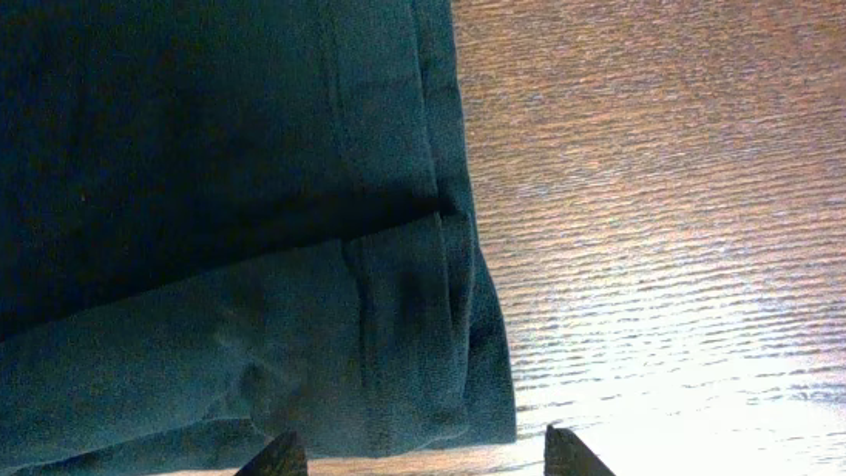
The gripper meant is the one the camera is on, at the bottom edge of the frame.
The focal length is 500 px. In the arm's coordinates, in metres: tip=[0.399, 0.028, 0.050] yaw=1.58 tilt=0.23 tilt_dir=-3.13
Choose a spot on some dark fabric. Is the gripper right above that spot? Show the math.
Dark fabric: pixel (204, 286)
Where the gripper would land: (407, 384)
Error right in the picture ≈ -0.055 m
Error up in the picture ≈ 0.024 m
Picture right, in the arm's axes = (cos(yaw), sin(yaw)) = (cos(1.58), sin(1.58)) = (-0.009, 1.000)
Picture up, in the arm's axes = (-sin(yaw), cos(yaw)) = (-1.000, -0.009)
Move = error right × picture right + error up × picture up = -0.055 × (-0.009, 1.000) + 0.024 × (-1.000, -0.009) = (-0.024, -0.055) m
New position = tip + move = (0.399, 0.028) + (-0.024, -0.055) = (0.375, -0.027) m
Distance to move = √((-0.024)² + (-0.055)²) = 0.060 m
Lined up (within 0.02 m)? 0.060 ≥ 0.02, so no
